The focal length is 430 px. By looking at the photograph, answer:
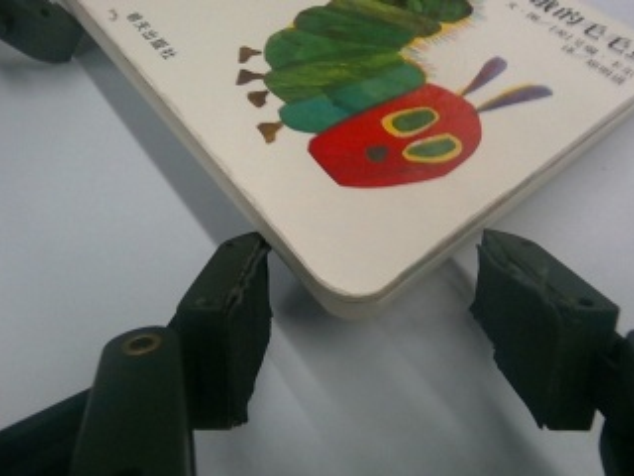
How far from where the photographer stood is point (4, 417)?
0.105m

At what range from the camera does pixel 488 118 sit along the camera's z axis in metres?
0.098

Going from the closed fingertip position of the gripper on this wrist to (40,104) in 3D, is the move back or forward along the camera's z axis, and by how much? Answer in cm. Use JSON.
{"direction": "forward", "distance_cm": 4.5}

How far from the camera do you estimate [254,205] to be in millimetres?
88

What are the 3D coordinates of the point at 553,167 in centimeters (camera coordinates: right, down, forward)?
(5.4, -1.6, 9.6)

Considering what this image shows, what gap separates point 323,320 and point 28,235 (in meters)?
0.091

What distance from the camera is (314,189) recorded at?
9.0cm

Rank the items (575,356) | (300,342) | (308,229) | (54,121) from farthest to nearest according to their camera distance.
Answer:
(54,121)
(300,342)
(308,229)
(575,356)

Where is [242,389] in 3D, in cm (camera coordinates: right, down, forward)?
(-1.2, 2.5, 7.1)

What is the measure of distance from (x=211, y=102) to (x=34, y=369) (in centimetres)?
7.9

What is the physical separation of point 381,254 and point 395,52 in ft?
0.195

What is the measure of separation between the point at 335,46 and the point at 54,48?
0.360ft

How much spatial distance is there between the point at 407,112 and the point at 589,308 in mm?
59

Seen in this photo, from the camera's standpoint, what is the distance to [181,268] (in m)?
0.119

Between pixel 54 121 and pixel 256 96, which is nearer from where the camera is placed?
pixel 256 96

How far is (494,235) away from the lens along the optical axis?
3.40 inches

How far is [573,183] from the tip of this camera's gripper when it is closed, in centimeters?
6.4

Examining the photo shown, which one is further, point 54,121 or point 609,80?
point 54,121

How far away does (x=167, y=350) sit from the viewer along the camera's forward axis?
0.061 metres

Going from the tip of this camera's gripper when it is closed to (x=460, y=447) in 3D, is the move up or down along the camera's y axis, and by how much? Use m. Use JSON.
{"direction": "down", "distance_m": 0.039}

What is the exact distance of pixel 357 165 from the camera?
0.303ft

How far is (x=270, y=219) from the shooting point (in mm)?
87

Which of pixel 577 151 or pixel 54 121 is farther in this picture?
pixel 54 121

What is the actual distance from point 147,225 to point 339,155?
0.065 meters

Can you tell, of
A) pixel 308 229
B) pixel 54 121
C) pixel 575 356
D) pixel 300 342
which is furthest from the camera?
pixel 54 121

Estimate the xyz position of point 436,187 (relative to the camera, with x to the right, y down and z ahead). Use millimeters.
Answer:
(25, -11, 89)

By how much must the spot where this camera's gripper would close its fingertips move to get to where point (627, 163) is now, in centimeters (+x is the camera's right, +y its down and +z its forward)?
(7.7, -2.8, 0.9)
